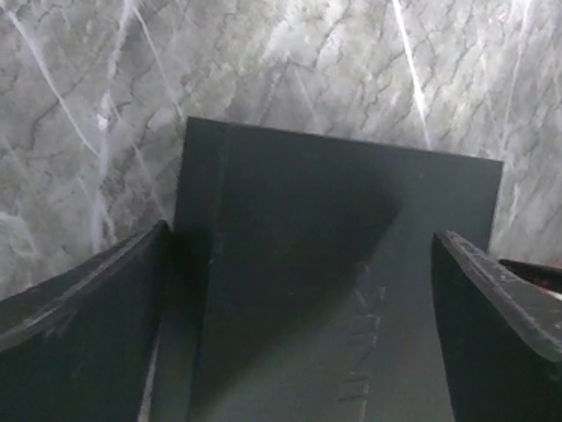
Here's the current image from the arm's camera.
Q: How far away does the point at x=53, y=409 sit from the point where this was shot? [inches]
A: Roughly 3.6 inches.
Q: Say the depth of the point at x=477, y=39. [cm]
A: Roughly 20.3 centimetres.
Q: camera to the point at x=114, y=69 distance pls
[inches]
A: Roughly 5.6 inches.
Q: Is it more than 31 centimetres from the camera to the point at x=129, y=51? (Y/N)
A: N.
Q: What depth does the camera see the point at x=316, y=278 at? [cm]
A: Roughly 15.3 centimetres.
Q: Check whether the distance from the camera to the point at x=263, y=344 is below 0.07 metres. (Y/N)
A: N.
